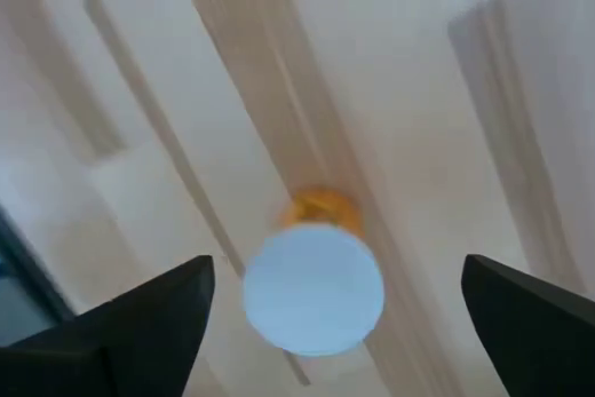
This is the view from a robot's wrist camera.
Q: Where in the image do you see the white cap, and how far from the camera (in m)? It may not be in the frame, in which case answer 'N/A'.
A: (315, 288), 0.121 metres
